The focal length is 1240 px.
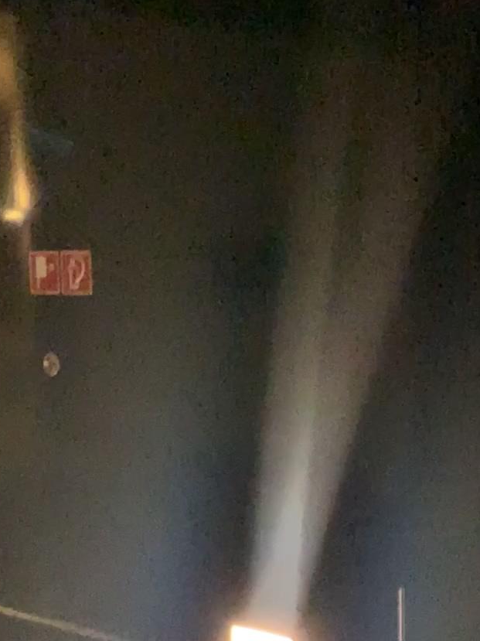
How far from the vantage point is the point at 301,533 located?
3.78m

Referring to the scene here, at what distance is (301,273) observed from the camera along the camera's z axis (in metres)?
3.69

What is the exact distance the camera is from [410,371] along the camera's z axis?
138 inches

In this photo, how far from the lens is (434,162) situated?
11.1ft

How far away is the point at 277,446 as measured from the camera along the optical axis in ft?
12.5

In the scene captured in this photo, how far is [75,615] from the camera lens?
4425 mm

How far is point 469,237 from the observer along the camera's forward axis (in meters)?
3.35

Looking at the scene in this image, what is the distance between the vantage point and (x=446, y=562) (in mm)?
3496
